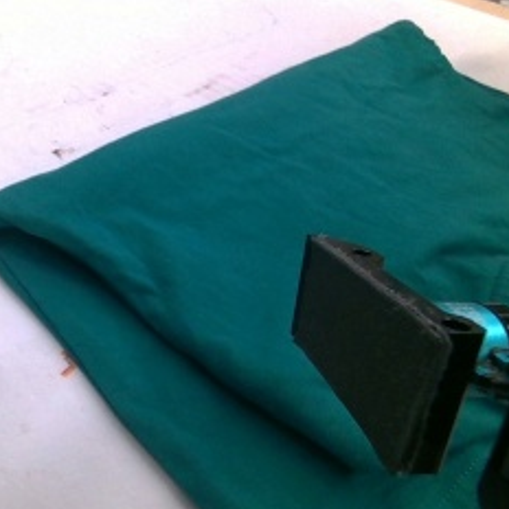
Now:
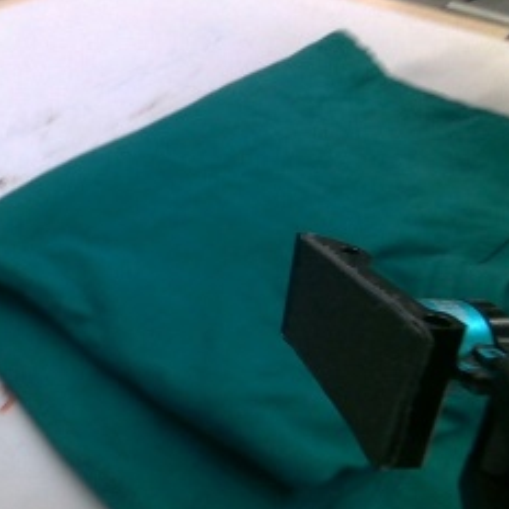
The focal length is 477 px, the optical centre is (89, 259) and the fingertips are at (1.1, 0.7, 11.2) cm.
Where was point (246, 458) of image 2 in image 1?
[308, 437]
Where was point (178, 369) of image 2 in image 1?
[241, 347]
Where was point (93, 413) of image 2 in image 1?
[153, 384]
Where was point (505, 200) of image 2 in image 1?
out of view
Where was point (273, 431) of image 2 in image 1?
[336, 413]
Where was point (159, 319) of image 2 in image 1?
[220, 297]
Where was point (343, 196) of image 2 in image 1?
[405, 190]
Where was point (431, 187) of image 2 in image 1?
[494, 187]
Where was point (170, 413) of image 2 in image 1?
[231, 390]
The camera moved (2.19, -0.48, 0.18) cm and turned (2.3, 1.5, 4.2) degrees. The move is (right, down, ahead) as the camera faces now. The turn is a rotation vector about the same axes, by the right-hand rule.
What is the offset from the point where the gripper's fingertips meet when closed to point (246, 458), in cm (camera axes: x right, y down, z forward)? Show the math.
Match in image 1: (308, 437)
Lens distortion: small
Corrected for the turn = (308, 437) rotated by (-2.3, -1.5, -4.2) degrees = (309, 441)
Shift in x = 309 − 246 = 63 px
Pixels from centre = 309 − 89 = 220 px
Depth = (focal length × move right − pixels from centre × move ahead) ÷ shift = (477 × 2.19 − 220 × 0.18) ÷ 63 = (1044.63 − 39.6) ÷ 63 = 1005.03 ÷ 63 = 16.0 cm
Right of the camera = (x − centre x) × depth ÷ focal length = (246 − 89) × 16.0 ÷ 477 = 5.3 cm
Down from the camera = (y − centre y) × depth ÷ focal length = (458 − 259) × 16.0 ÷ 477 = 6.7 cm
Offset = (right, down, depth) − fingertips = (5.3, 6.7, 16.0) − (1.1, 0.7, 11.2) = (4.2, 6.0, 4.8) cm
Would the fingertips close on that exact spot? no
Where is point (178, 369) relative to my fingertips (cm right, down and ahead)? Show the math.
Match in image 1: (241, 347)
Lens distortion: small
Corrected for the turn = (241, 347) rotated by (-2.3, -1.5, -4.2) degrees = (235, 355)
Shift in x = 235 − 178 = 57 px
Pixels from centre = 235 − 89 = 146 px
Depth = (focal length × move right − pixels from centre × move ahead) ÷ shift = (477 × 2.19 − 146 × 0.18) ÷ 57 = (1044.63 − 26.28) ÷ 57 = 1018.35 ÷ 57 = 17.9 cm
Right of the camera = (x − centre x) × depth ÷ focal length = (178 − 89) × 17.9 ÷ 477 = 3.3 cm
Down from the camera = (y − centre y) × depth ÷ focal length = (369 − 259) × 17.9 ÷ 477 = 4.1 cm
Offset = (right, down, depth) − fingertips = (3.3, 4.1, 17.9) − (1.1, 0.7, 11.2) = (2.2, 3.4, 6.7) cm
Would the fingertips close on that exact spot? no
